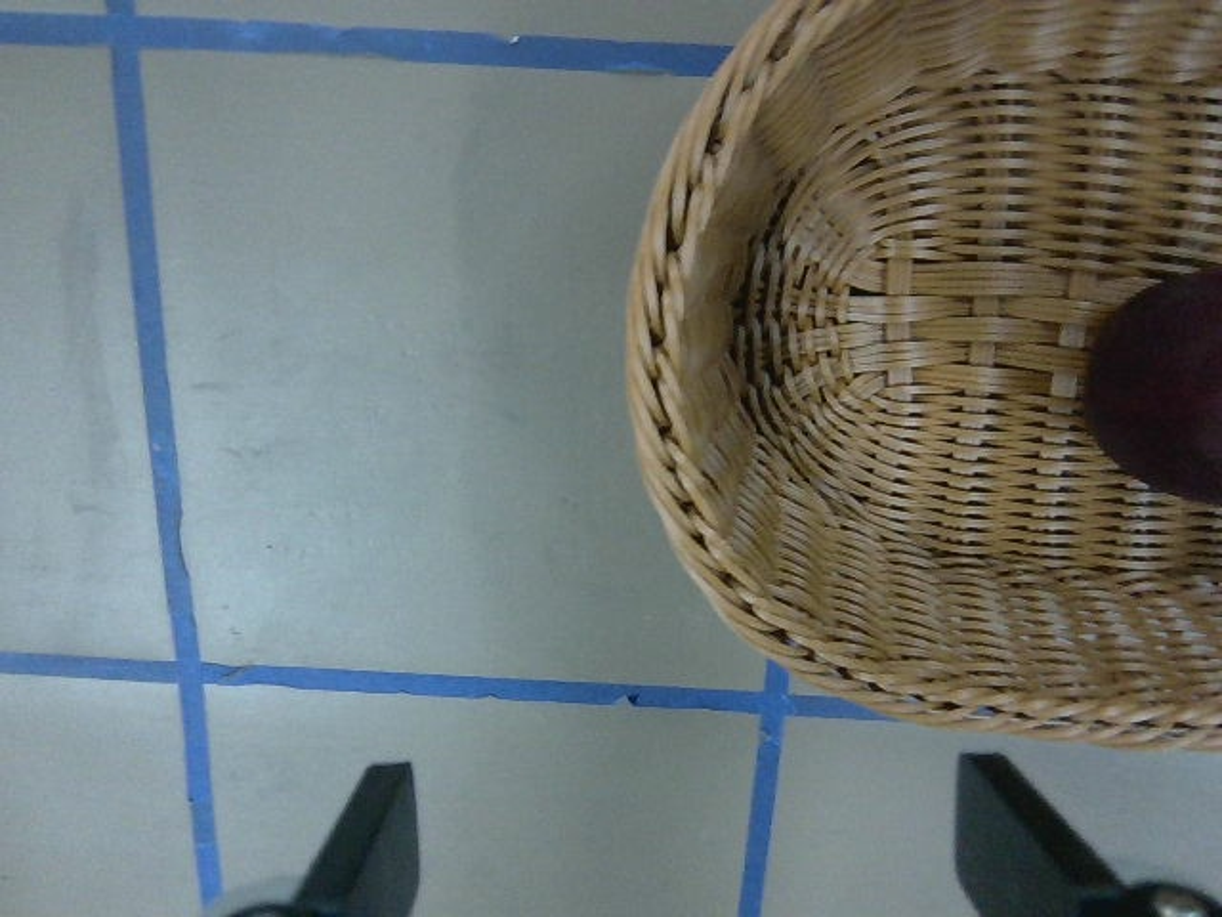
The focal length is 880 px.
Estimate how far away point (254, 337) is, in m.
0.32
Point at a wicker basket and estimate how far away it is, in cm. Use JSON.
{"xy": [913, 195], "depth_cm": 29.1}
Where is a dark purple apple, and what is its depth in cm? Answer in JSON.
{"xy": [1156, 358], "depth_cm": 25.9}
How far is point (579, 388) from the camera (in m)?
0.32
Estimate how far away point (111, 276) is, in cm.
30.9
